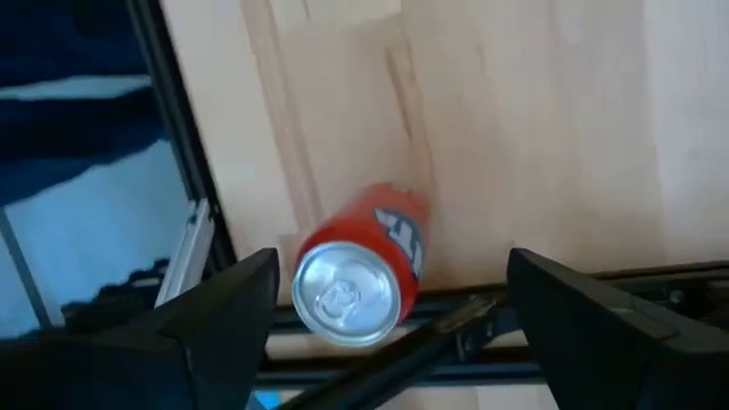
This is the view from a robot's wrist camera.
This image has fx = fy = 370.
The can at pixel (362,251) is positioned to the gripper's left.
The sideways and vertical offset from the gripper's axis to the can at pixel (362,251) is 0.011 m to the left and 0.024 m down.
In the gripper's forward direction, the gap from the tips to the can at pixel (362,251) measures 0.056 m.
